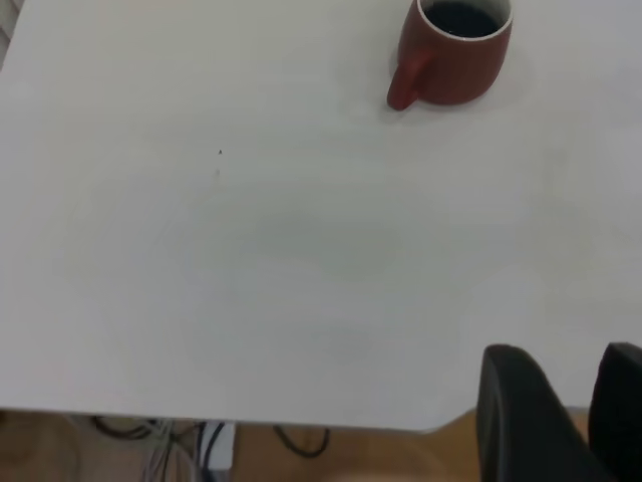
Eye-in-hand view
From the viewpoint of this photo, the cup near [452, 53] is 19.5 inches away.
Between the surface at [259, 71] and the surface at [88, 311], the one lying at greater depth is the surface at [259, 71].
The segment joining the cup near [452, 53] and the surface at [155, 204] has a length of 10.7 inches.
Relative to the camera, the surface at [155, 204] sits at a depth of 20.4 inches.
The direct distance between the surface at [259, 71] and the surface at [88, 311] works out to 10.3 inches.
